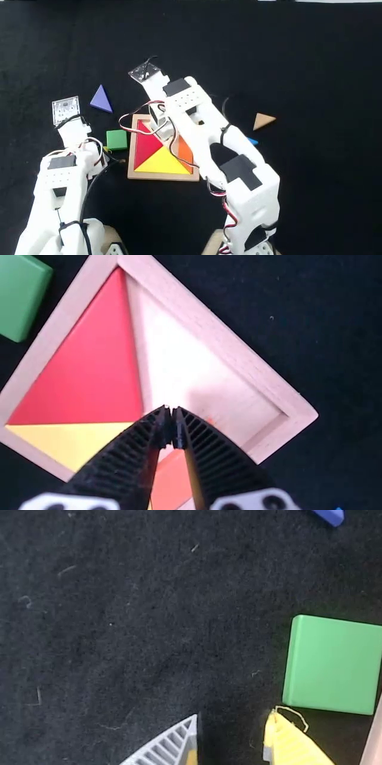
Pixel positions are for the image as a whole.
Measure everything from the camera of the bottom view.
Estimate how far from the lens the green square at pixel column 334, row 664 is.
12.2 centimetres
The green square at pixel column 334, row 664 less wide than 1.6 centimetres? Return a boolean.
false
